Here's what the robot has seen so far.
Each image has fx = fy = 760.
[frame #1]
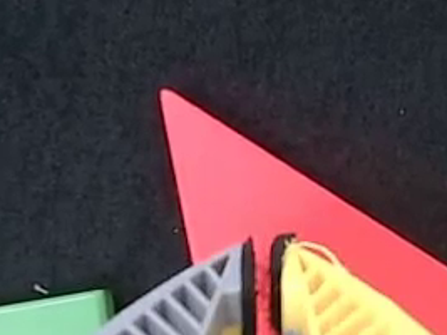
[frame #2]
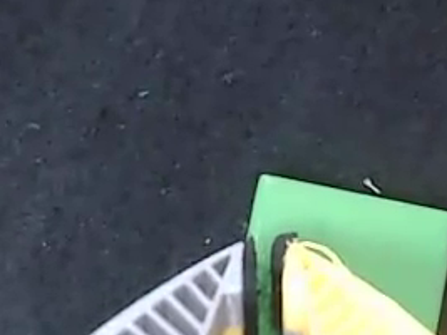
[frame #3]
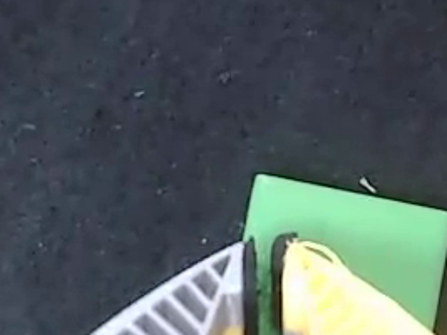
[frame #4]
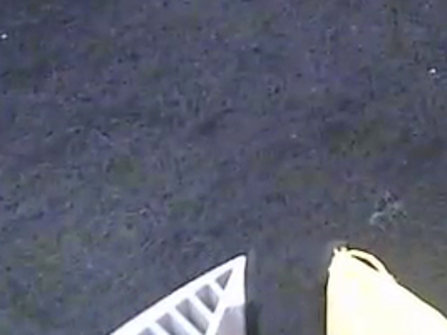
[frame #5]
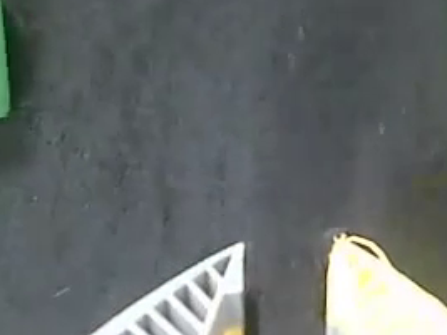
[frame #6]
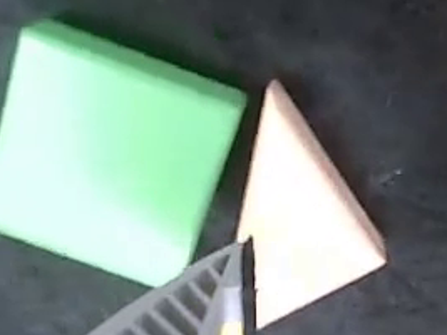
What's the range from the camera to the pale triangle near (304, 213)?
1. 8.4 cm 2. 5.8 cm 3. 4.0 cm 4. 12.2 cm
4
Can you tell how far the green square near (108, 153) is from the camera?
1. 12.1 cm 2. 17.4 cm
1
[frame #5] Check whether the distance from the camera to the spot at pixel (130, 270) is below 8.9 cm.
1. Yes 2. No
2
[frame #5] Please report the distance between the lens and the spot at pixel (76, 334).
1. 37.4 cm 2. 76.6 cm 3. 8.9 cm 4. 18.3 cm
4
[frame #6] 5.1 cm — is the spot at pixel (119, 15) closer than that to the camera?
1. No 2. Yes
1
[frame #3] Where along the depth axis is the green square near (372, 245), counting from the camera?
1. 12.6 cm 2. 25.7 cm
1
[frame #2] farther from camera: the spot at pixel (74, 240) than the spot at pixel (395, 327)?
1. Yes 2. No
1
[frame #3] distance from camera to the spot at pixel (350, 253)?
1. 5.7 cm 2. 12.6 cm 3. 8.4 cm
2
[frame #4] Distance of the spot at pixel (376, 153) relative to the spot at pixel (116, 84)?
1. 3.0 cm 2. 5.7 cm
2
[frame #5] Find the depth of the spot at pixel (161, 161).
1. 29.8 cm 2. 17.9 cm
2
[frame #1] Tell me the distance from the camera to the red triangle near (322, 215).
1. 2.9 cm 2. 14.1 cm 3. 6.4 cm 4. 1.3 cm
2
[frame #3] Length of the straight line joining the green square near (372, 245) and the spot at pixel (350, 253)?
0.4 cm
